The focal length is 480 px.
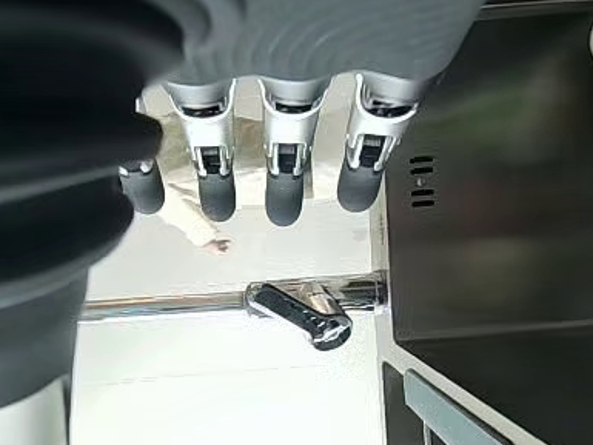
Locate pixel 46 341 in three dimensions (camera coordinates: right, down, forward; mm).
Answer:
(-30, 14, 54)

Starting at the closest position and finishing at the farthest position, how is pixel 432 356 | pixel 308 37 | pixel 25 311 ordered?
pixel 25 311 < pixel 308 37 < pixel 432 356

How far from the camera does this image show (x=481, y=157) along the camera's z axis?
1.381ft

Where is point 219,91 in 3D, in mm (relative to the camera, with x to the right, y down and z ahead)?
(-20, -32, 124)

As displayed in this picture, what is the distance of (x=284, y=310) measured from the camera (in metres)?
0.41

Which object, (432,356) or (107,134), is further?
(432,356)

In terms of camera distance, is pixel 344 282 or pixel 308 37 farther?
pixel 344 282

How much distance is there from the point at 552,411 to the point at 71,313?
24.1 centimetres

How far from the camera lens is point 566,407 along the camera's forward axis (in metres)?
0.23

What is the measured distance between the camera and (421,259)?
1.384 ft

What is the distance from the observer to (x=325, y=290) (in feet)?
1.39

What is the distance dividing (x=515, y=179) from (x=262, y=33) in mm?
383

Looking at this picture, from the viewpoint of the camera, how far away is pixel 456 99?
42.0 cm

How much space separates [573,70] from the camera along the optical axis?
42.0 cm

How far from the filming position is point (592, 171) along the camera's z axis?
42.2cm

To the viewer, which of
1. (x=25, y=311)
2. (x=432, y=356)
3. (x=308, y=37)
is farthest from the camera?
(x=432, y=356)

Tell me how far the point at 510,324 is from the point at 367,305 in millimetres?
116

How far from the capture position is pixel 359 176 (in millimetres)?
172

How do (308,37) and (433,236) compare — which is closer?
(308,37)

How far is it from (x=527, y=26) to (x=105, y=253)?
440 mm

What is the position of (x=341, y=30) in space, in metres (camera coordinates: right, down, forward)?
(0.007, -0.031, 0.086)

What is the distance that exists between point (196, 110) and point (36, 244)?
0.290 feet

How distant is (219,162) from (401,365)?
303 mm
